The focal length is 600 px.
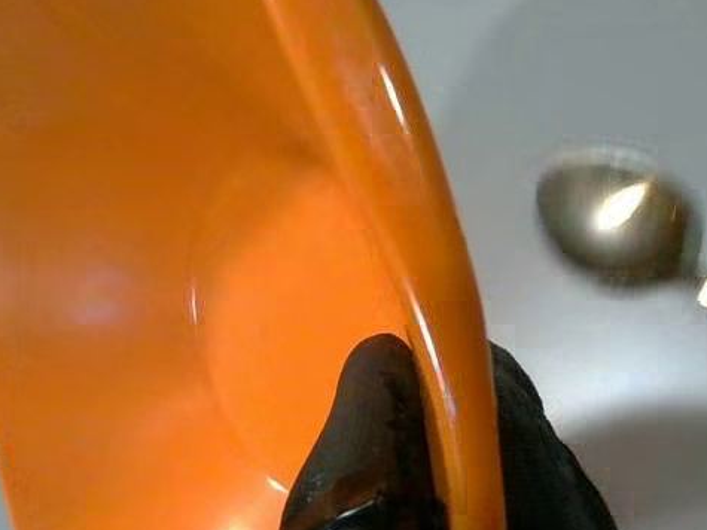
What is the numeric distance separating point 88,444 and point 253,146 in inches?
4.29

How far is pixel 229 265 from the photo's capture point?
17.1 centimetres

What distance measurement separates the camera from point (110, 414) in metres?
0.188

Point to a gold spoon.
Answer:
(625, 221)

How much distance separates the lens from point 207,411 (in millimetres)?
187

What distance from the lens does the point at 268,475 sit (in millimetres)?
177

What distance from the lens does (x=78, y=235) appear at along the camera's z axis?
183mm

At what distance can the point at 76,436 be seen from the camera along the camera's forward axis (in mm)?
187

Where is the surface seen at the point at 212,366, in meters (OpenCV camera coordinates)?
(-0.044, 0.032, 0.186)

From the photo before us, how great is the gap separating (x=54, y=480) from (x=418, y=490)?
0.538ft

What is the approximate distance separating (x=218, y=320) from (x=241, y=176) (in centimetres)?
4.6

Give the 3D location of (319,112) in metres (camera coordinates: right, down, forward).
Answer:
(-0.003, -0.015, 0.061)

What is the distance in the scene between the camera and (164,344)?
0.189m

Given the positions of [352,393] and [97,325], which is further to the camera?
[97,325]

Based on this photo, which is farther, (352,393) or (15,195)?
(15,195)

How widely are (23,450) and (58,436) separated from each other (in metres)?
0.010

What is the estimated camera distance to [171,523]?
0.180 meters

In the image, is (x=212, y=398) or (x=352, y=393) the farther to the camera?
(x=212, y=398)
